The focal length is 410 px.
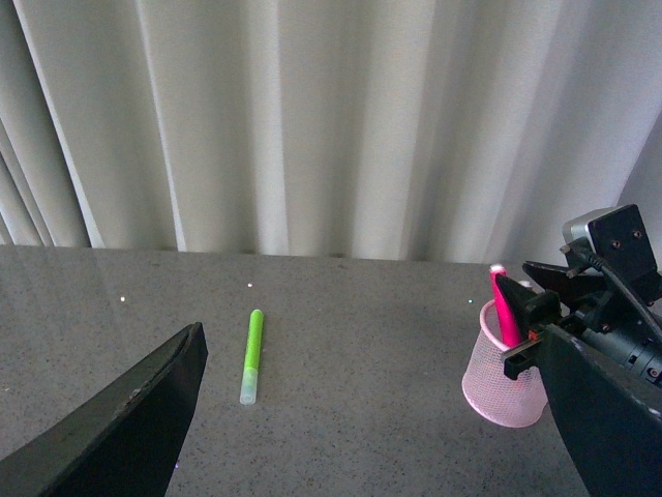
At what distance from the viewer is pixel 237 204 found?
2.133 feet

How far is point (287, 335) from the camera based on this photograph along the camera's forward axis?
50.2 centimetres

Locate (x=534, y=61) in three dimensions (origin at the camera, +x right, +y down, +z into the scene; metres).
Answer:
(0.241, -0.228, 0.484)

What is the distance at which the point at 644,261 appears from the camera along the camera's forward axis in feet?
0.907

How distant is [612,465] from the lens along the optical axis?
0.253 ft

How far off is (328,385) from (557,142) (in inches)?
18.58

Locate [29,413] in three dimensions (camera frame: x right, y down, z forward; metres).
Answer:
(-0.292, 0.155, 0.396)

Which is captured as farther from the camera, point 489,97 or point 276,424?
point 489,97

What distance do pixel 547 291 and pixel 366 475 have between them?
217 mm

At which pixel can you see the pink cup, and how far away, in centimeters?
[503,386], 38.0 centimeters

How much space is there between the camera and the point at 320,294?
57.7 cm

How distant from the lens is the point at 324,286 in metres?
0.595

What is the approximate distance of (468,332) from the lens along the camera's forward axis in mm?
521

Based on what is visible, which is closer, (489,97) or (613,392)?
(613,392)

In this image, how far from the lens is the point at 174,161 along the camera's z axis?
563 mm

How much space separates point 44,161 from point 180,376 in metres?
0.647

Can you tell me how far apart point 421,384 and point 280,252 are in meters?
0.312

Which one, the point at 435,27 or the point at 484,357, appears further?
the point at 435,27
